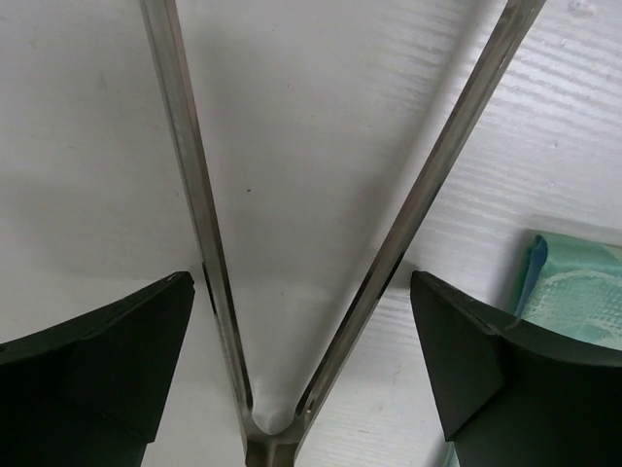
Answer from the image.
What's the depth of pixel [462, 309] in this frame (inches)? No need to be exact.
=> 4 in
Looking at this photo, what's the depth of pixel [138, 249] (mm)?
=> 152 mm
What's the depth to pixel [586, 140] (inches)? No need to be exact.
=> 5 in
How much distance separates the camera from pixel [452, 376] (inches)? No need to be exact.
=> 4 in
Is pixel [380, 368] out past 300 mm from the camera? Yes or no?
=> no
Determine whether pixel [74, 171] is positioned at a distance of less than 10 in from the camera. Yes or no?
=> yes
